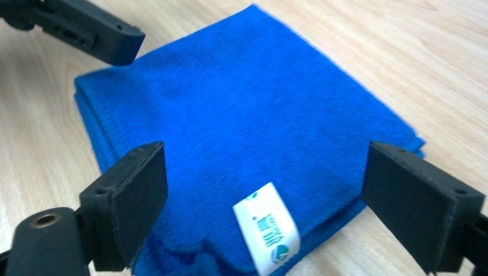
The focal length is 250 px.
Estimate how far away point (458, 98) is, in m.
0.168
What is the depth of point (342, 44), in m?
0.199
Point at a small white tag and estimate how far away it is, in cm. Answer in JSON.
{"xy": [266, 223], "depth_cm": 10.1}
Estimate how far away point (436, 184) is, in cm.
6.3
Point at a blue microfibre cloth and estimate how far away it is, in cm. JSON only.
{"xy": [261, 117], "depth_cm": 14.0}
